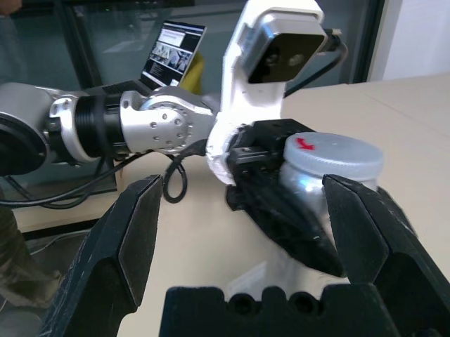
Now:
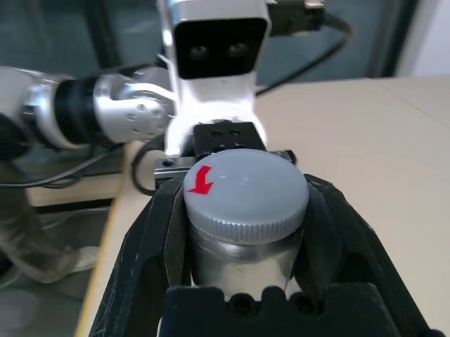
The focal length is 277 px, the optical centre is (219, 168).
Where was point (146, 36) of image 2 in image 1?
[127, 55]
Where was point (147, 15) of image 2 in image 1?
[125, 36]
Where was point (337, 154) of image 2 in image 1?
hidden
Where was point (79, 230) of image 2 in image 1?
[66, 254]
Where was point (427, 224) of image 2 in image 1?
[416, 212]
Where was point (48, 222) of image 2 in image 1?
[33, 248]
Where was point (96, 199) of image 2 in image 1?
[83, 219]
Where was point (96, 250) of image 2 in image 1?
hidden
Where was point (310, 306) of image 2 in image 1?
on the gripper
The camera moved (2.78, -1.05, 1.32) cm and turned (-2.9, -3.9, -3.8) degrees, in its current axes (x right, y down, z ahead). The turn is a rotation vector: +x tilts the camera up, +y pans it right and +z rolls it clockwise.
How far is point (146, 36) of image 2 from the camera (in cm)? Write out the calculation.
Same point in image 1: (127, 55)
Lens distortion: small
Corrected for the turn = (127, 55) rotated by (2.9, 3.9, 3.8) degrees = (154, 35)
Disparity in x = 154 - 146 = 8 px, too small to triangulate
Estimated depth ≈ 111.6 cm
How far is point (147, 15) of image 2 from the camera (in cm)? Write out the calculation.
Same point in image 1: (125, 36)
Lens distortion: small
Corrected for the turn = (125, 36) rotated by (2.9, 3.9, 3.8) degrees = (153, 16)
Disparity in x = 153 - 147 = 6 px, too small to triangulate
Estimated depth ≈ 106.9 cm
